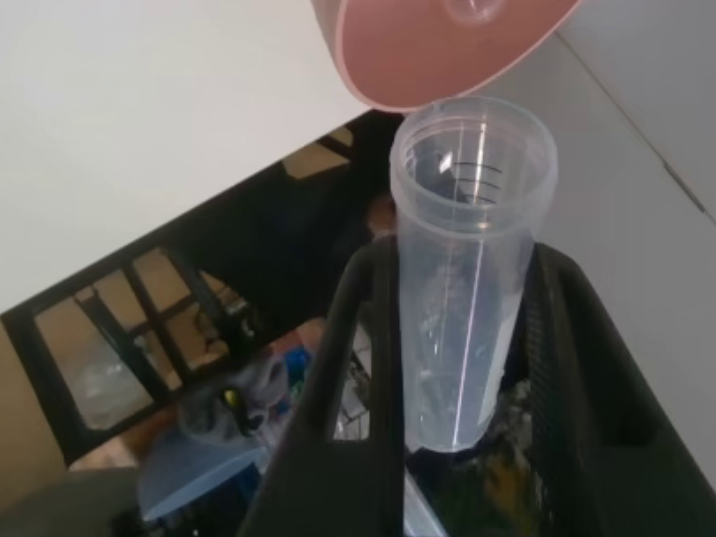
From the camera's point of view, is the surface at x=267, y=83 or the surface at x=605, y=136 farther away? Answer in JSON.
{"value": "surface at x=605, y=136"}
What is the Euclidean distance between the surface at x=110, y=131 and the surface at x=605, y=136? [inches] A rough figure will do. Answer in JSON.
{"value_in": 14}
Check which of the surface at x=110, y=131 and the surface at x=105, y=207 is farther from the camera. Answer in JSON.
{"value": "surface at x=105, y=207"}
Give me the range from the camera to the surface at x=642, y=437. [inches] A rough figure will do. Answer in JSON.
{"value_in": 3}
